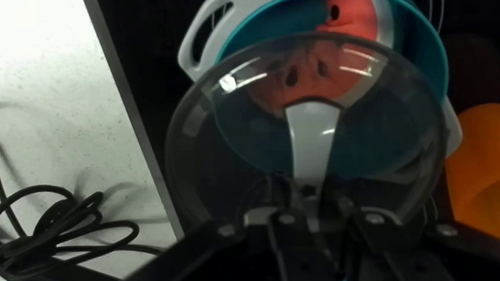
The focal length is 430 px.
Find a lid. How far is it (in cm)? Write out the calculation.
Pixel: (315, 109)
Edges: (169, 129), (443, 126)
Apparent span = √((443 − 169)² + (129 − 126)²) = 274 px
True span ≈ 10.2 cm
Depth = focal length × true span / apparent span = 430 × 10.2 / 274 = 16.0 cm
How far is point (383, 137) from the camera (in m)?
0.16
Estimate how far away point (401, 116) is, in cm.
15.5
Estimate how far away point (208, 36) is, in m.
0.20
